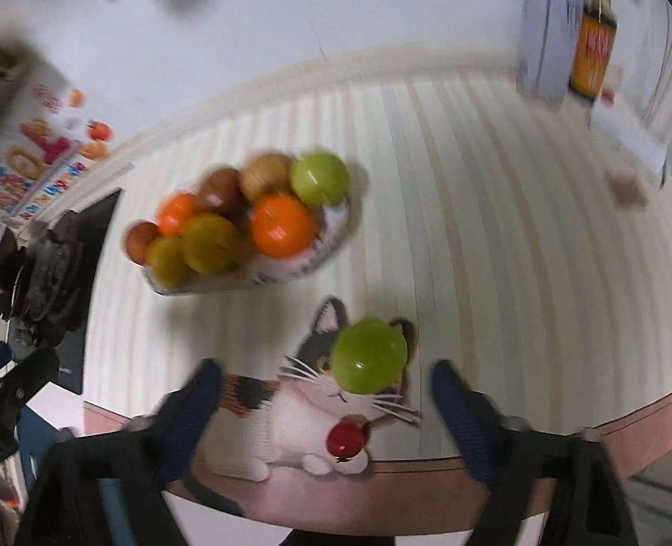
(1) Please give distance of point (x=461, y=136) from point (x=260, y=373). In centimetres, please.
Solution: It comes to 34.8cm.
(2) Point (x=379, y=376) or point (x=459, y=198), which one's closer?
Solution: Point (x=379, y=376) is closer to the camera.
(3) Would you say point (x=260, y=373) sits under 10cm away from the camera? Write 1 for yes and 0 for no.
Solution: 0
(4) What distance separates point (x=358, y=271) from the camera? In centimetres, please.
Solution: The depth is 28.2cm.
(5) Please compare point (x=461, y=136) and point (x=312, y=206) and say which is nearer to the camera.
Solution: Point (x=312, y=206) is closest.
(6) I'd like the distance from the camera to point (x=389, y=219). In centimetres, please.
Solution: Somewhere near 29.4cm.
